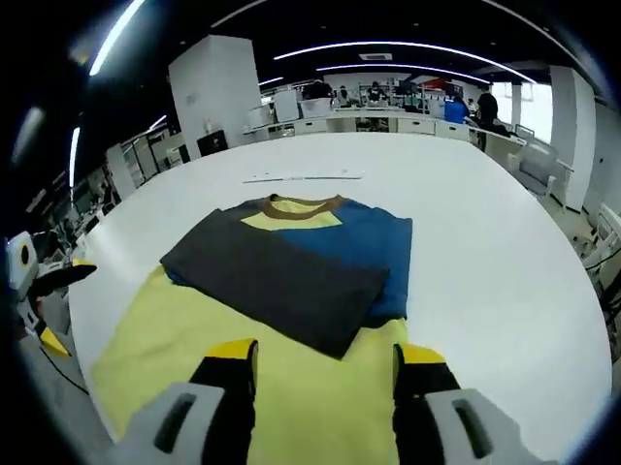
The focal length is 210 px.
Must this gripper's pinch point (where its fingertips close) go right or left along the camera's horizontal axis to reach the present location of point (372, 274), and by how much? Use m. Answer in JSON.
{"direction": "right", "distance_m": 0.035}

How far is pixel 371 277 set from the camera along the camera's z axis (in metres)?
0.179

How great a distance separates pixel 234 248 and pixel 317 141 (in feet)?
2.071

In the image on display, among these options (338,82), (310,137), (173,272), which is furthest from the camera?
(338,82)

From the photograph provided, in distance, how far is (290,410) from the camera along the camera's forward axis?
0.108 meters

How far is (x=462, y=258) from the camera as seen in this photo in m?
0.189

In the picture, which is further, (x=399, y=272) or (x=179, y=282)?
(x=179, y=282)

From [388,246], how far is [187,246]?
11.06 inches

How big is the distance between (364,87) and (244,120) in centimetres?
420.6

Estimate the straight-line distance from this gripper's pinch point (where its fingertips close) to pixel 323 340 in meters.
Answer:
0.027

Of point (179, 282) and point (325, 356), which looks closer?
point (325, 356)

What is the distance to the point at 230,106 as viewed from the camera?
216.7 cm

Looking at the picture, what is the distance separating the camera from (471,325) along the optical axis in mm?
130

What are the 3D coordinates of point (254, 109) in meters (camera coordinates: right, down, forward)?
(-0.820, -1.707, 2.009)

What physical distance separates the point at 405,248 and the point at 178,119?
141.65 inches

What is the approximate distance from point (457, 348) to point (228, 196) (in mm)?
476

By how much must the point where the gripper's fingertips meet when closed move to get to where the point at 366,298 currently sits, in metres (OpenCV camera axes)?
(0.026, -0.014, 0.034)

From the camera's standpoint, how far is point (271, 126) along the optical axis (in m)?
2.079

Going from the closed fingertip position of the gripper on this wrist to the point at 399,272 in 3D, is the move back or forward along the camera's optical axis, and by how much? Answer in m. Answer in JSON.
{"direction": "forward", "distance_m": 0.053}

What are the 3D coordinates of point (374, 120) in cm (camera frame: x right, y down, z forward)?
(121.2, -293.7, 394.1)

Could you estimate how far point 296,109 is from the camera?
76.46 inches

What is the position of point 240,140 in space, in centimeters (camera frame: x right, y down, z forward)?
(-112.7, -149.4, 241.0)

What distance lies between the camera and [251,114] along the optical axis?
2061mm

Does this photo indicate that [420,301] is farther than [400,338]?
Yes

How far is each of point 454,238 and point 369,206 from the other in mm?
129

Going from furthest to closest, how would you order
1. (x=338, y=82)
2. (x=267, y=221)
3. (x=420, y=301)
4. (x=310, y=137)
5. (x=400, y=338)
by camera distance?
(x=338, y=82)
(x=310, y=137)
(x=267, y=221)
(x=420, y=301)
(x=400, y=338)

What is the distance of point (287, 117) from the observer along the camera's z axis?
2.020 m
